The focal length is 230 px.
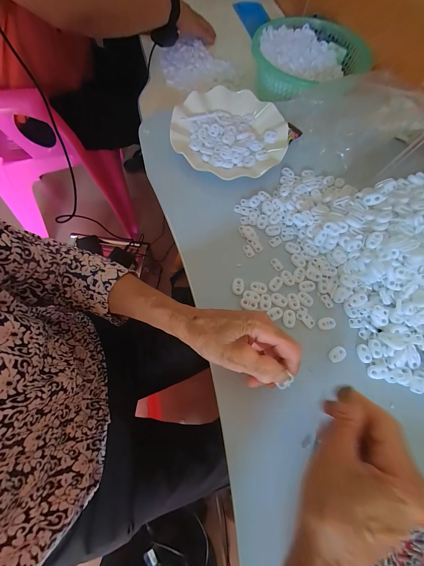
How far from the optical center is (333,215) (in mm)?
325

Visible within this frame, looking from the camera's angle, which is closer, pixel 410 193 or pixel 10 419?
pixel 10 419

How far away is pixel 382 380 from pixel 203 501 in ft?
1.779

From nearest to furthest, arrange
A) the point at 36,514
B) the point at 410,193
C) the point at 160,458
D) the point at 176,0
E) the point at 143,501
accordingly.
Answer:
the point at 36,514
the point at 410,193
the point at 143,501
the point at 160,458
the point at 176,0

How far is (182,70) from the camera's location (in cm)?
56.5

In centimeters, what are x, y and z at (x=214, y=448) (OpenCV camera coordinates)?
(0.6, 31.6, 44.8)

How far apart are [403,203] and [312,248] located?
118 mm

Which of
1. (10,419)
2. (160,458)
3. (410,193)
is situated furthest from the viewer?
(160,458)

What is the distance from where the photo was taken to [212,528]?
56.8 centimetres

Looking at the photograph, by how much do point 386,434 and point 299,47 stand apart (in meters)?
0.713

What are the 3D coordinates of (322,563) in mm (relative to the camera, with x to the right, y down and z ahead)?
(67, 170, 142)

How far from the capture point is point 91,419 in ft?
1.052

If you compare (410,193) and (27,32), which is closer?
(410,193)

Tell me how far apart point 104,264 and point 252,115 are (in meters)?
0.346

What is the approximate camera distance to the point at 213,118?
0.384 metres

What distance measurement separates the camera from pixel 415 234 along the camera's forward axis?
28.3 centimetres

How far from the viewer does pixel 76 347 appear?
34.5cm

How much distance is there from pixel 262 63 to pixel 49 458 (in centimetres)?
73.5

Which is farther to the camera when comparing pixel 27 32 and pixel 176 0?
pixel 176 0

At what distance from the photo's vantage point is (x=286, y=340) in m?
0.217

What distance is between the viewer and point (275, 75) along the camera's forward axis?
45.7 cm

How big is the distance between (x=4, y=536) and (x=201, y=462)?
11.83 inches

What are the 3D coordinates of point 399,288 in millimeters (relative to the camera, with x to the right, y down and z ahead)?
(229, 6, 286)
